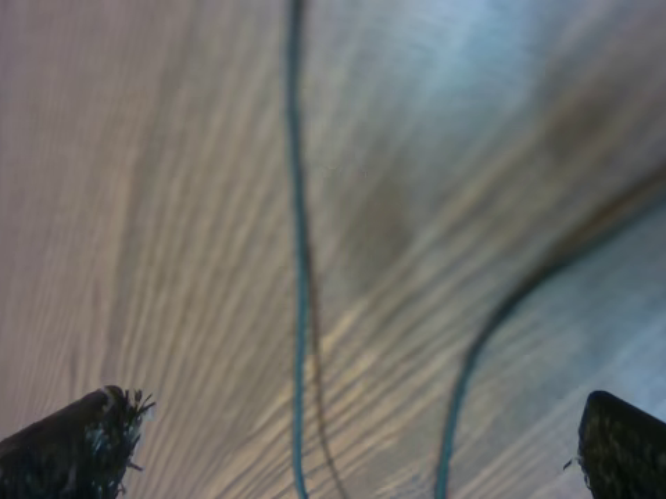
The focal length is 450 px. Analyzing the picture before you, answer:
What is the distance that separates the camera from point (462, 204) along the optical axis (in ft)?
0.506

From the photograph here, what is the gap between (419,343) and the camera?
7.15 inches

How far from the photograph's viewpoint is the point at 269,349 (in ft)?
0.718

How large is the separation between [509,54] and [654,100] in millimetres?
43

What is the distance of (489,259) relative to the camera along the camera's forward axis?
0.515 feet

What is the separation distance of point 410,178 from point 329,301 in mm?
66

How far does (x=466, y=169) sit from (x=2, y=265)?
29.2cm

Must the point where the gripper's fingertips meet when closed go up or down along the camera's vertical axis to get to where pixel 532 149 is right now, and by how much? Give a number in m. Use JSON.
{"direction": "up", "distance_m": 0.066}

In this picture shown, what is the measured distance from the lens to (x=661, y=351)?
142 millimetres

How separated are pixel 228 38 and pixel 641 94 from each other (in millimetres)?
141

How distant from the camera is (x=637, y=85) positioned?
0.121 m

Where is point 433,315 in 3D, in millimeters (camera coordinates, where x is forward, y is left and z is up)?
(174, -40, -26)

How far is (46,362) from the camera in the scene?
0.313 m

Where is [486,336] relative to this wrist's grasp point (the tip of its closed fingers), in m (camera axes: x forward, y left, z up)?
(0.073, -0.052, 0.001)

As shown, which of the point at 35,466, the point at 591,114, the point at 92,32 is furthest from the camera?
the point at 92,32

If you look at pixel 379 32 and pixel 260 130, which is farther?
pixel 260 130

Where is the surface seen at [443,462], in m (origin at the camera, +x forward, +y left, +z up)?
(0.198, -0.050, -0.095)

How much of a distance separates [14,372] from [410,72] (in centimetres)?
34.8

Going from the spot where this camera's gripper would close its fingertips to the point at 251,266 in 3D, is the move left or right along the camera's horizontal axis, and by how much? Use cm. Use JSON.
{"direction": "left", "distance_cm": 4.2}

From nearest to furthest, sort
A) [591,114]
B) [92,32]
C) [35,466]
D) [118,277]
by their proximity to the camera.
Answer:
1. [35,466]
2. [591,114]
3. [92,32]
4. [118,277]

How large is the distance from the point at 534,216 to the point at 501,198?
0.041ft

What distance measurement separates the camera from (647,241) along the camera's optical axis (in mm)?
133

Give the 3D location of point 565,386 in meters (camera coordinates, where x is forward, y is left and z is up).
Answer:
(0.161, -0.086, -0.051)

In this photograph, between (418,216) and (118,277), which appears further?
(118,277)

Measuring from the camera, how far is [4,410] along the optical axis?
0.364 m

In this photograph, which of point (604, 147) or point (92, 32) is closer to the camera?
point (604, 147)

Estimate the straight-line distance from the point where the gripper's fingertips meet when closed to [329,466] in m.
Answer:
0.156
